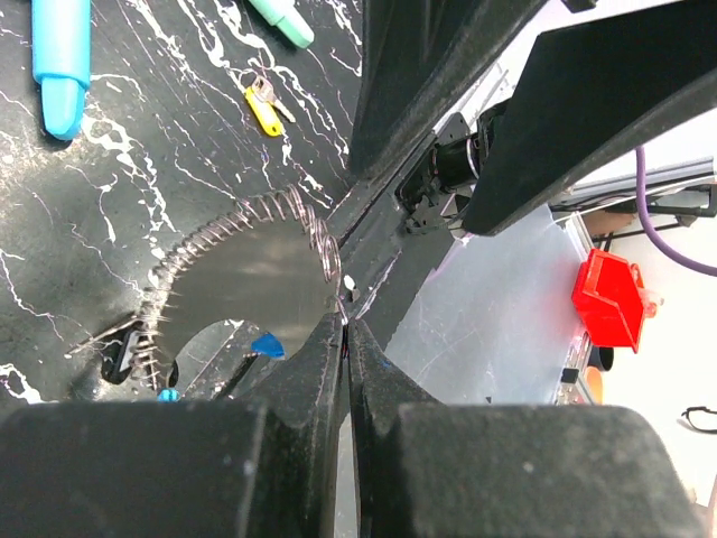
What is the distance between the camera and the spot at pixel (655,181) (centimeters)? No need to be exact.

71 cm

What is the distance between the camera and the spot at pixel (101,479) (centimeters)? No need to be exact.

3 cm

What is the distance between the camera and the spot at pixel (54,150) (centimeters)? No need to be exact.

30 cm

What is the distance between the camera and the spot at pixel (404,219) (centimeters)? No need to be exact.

54 cm

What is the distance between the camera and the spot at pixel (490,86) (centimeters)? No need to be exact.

70 cm

